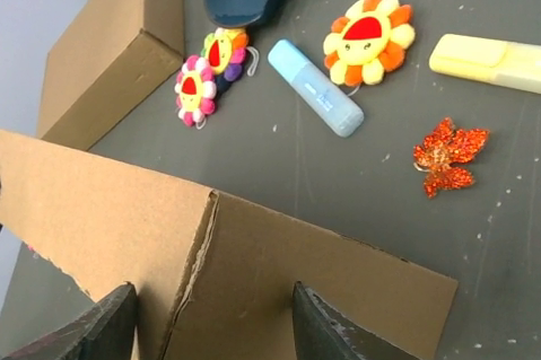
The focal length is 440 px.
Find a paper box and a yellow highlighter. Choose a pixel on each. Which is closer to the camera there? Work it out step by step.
Paper box: at (214, 261), depth ≈ 12.5 cm
Yellow highlighter: at (538, 69), depth ≈ 22.8 cm
Compare the depths: 12.5 < 22.8
Closer to the camera: paper box
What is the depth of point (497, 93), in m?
0.252
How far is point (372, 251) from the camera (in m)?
0.175
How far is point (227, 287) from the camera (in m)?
0.130
